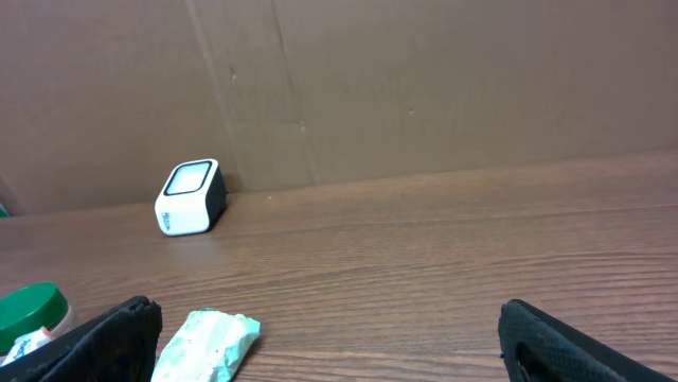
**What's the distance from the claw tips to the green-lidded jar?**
Around 35.2 centimetres.

